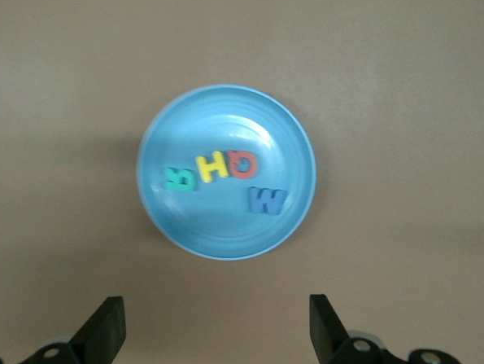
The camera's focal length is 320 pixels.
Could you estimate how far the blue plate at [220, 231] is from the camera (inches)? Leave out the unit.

15.0

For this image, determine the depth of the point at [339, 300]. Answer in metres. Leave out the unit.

0.396

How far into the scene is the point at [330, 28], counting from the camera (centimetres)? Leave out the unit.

34.1

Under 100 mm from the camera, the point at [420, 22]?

No.

